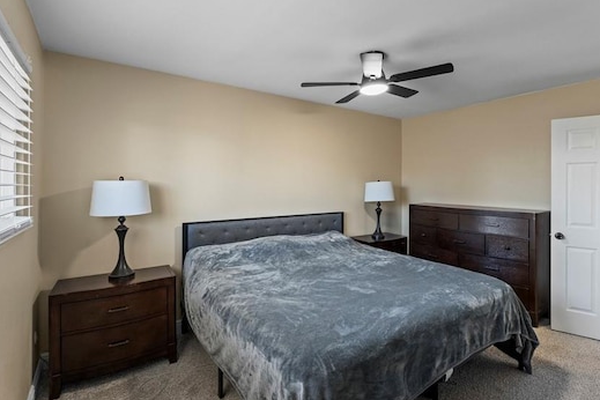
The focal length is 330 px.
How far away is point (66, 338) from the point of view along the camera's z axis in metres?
2.36

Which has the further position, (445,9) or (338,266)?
(338,266)

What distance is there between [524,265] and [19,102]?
436 cm

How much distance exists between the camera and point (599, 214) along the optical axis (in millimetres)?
2987

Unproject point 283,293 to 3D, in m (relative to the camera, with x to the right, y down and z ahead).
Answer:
(-0.10, 0.62, 2.22)

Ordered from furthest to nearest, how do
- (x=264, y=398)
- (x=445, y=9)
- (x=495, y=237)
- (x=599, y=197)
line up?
(x=495, y=237) → (x=599, y=197) → (x=445, y=9) → (x=264, y=398)

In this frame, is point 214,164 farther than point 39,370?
Yes

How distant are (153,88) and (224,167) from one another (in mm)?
1002

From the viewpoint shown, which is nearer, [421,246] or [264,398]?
[264,398]

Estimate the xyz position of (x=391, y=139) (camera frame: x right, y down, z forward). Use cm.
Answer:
(144, -96, 504)

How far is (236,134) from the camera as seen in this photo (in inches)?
141

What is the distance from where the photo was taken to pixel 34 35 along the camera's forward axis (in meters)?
2.22

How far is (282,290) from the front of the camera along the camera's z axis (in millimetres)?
2269

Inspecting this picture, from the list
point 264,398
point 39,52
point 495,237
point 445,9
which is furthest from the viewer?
point 495,237

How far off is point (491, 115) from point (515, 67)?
1.27 meters

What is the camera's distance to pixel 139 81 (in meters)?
3.03

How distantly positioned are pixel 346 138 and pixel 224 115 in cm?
177

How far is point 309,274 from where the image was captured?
8.77 ft

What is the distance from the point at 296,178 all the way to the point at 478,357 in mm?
2566

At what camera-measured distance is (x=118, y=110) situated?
2.95 meters

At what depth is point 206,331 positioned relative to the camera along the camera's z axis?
228 cm

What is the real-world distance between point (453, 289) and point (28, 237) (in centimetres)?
280

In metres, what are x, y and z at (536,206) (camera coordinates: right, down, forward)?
(2.74, 0.07, 3.68)
